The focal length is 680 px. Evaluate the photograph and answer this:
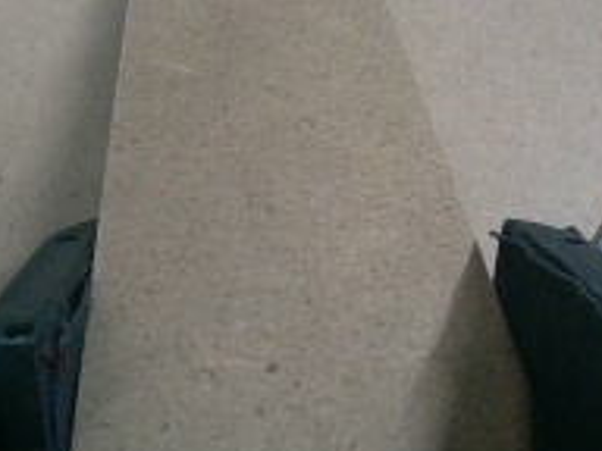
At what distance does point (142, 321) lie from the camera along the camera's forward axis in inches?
3.17

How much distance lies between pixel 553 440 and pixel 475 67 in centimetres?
11.1

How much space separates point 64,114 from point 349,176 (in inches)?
2.86

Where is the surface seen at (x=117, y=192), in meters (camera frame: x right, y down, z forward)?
(-0.025, -0.004, 0.090)

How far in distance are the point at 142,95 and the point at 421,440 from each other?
6.1 cm

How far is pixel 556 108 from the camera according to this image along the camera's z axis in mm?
170

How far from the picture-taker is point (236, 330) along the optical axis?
81mm

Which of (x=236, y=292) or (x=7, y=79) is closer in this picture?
(x=236, y=292)

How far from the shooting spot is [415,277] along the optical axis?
0.291ft

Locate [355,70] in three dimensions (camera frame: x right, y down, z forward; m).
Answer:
(0.008, -0.024, 0.106)

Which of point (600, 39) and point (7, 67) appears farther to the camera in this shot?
point (600, 39)

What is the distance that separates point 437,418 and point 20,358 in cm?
4.7

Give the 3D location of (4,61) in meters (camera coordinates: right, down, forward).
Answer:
(-0.064, -0.036, 0.143)

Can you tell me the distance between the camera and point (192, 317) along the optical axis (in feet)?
0.267

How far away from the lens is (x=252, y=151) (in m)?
0.095

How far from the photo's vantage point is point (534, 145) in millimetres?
165

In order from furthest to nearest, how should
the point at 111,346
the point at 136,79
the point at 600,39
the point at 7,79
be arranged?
the point at 600,39 > the point at 7,79 > the point at 136,79 > the point at 111,346

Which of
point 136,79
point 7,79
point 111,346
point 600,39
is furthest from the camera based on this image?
point 600,39

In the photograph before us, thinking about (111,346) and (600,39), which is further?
(600,39)

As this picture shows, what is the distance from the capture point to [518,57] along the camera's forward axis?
0.571ft

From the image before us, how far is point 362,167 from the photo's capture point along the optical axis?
0.315 feet

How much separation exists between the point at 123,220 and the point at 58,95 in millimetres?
66
